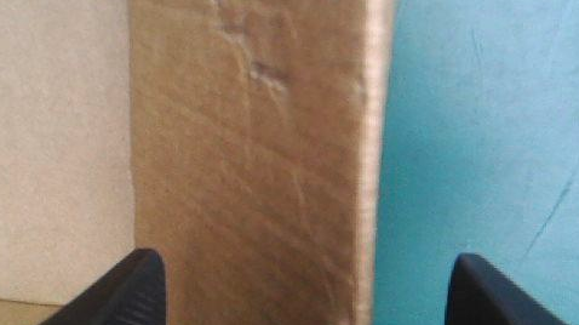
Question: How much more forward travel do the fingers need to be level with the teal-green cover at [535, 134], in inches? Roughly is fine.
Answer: Approximately 3in.

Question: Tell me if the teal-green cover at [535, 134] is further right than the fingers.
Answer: Yes.

